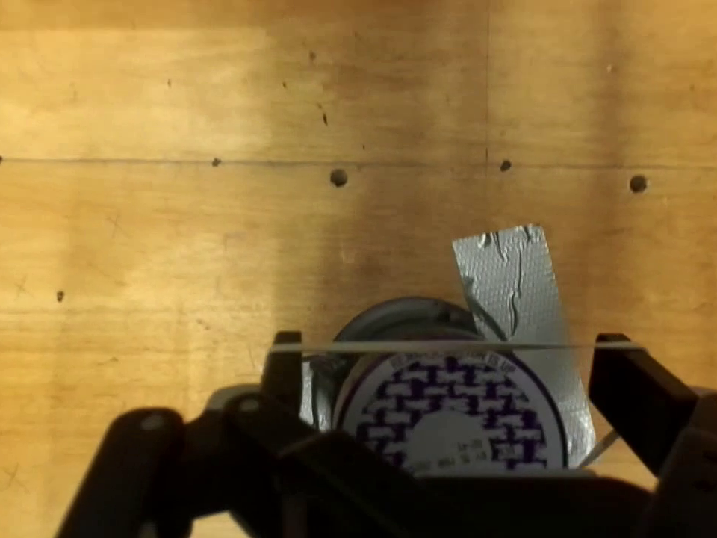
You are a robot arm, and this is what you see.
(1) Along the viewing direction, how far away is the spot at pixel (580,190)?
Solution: about 11.6 in
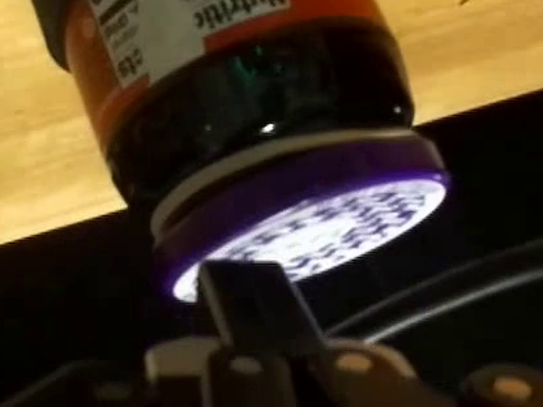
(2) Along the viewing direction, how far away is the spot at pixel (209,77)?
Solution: about 7.7 in
